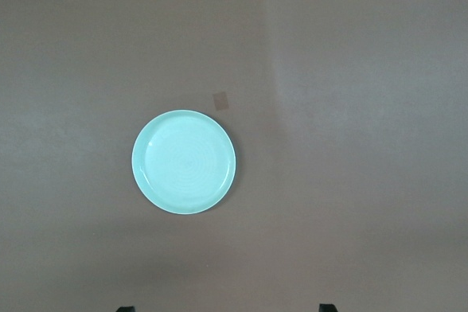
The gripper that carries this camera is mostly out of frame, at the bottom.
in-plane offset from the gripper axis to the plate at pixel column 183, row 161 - left 0.108 m and up 0.088 m
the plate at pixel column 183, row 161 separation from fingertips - 0.429 m
